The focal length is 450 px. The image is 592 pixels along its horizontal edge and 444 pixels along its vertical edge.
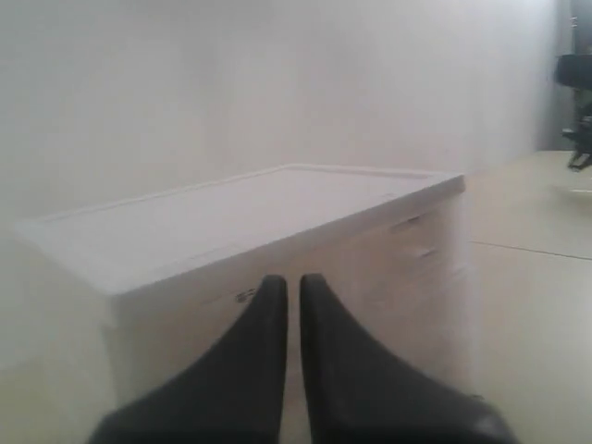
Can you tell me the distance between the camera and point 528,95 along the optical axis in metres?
1.346

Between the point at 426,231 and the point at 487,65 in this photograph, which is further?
the point at 487,65

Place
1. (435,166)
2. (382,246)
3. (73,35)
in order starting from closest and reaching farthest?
(382,246), (73,35), (435,166)

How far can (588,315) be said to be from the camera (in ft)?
1.757

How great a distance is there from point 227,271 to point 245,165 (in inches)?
16.27

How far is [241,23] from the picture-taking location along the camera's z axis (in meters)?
0.630

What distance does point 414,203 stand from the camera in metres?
0.374

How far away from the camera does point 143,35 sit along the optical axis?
0.539 m

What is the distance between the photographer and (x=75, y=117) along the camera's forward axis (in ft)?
1.638

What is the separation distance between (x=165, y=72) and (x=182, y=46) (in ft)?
0.138

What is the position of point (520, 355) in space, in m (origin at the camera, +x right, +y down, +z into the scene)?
(0.234, 0.160, 0.476)

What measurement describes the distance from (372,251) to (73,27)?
0.396m

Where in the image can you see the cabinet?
[277, 208]

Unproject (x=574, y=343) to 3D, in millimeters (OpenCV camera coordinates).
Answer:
(295, 150, 484)

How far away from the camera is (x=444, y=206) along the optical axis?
16.07 inches

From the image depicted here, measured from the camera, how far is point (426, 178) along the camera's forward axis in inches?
16.30

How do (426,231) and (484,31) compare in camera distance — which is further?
(484,31)

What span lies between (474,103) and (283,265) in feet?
3.240
